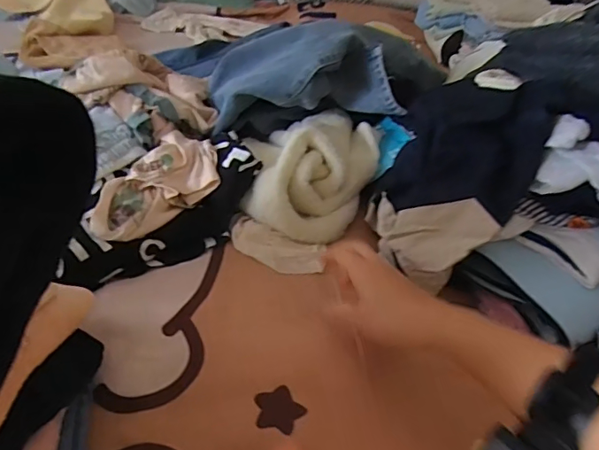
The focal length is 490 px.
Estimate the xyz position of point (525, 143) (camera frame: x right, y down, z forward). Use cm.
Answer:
(24.1, -8.7, 52.8)

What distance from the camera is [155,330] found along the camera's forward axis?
47.1 centimetres

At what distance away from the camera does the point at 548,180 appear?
1.639 feet

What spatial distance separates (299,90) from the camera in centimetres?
66.2

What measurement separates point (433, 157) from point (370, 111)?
205mm

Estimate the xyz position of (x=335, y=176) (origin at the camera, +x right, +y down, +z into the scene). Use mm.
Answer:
(46, -61, 623)

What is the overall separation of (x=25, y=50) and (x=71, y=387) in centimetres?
85.2

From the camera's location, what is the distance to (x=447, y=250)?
1.632 feet

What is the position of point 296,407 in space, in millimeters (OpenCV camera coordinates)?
(-2, 154, 419)

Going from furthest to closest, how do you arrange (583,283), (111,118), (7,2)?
(7,2) > (111,118) > (583,283)

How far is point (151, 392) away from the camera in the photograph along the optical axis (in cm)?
42.0

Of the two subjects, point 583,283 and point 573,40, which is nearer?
point 583,283

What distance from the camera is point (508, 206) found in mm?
504

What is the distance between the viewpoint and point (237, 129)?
2.326 feet

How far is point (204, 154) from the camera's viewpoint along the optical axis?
61.4 centimetres

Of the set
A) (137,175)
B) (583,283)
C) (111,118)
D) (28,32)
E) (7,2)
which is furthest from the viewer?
(7,2)

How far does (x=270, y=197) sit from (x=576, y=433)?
379mm

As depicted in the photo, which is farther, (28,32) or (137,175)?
(28,32)

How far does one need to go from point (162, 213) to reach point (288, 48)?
11.90 inches

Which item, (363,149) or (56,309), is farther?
(363,149)

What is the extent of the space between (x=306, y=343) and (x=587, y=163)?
32.9 cm

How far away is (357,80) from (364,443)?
1.686 ft

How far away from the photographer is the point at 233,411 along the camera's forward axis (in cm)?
41.4
